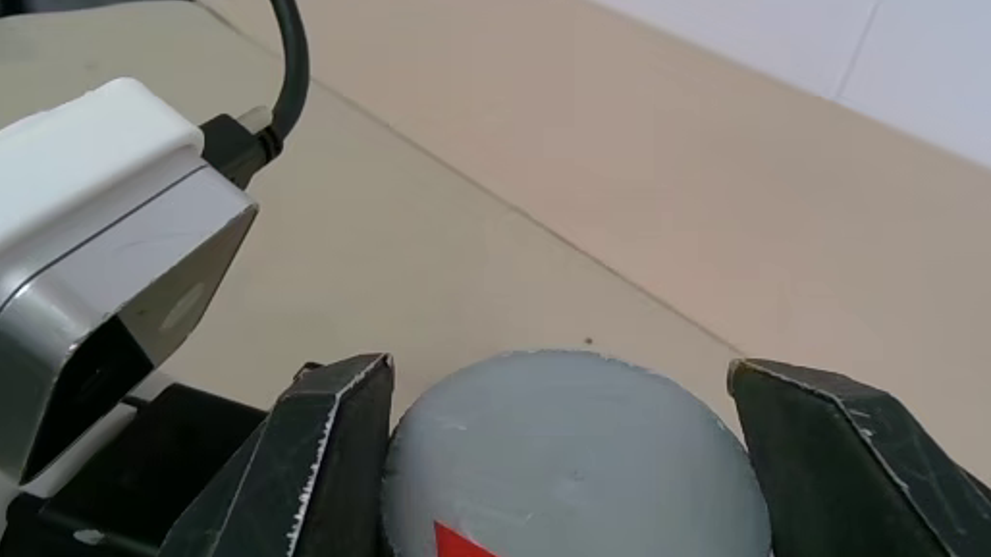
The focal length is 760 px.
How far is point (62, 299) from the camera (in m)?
0.085
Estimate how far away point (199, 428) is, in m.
0.137
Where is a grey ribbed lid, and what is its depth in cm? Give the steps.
Pixel: (571, 461)
Opposite edges: (384, 530), (768, 530)
Size in pixels = 768 − 384 = 384 px
Real size ≈ 4.2 cm
Distance = focal length × real size ÷ size in pixels = 760 × 4.2 ÷ 384 = 8.3 cm
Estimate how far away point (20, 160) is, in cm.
9.0
